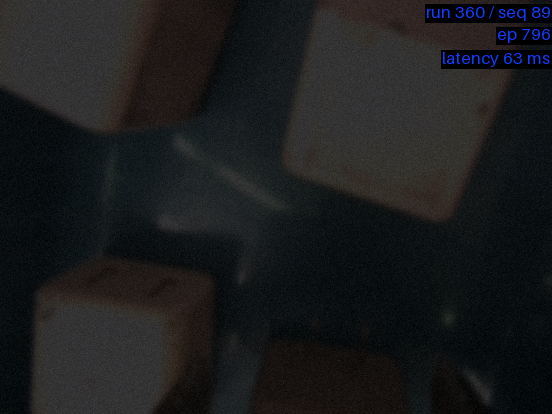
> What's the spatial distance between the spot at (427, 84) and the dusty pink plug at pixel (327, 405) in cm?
About 7.4 cm
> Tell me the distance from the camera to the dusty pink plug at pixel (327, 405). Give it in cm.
About 8.8 cm
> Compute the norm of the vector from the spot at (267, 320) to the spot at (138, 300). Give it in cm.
About 3.9 cm
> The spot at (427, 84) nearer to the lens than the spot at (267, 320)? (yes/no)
Yes
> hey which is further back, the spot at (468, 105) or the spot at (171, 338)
The spot at (171, 338)
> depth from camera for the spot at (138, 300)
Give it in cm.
About 9.2 cm
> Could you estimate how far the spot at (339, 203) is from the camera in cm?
About 10.2 cm
